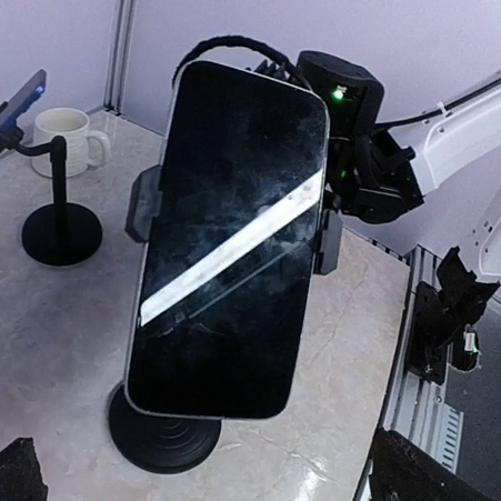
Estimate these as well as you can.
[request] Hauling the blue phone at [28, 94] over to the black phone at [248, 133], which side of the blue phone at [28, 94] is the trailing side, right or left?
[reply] Left
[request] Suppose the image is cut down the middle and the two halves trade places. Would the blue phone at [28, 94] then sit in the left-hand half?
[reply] No
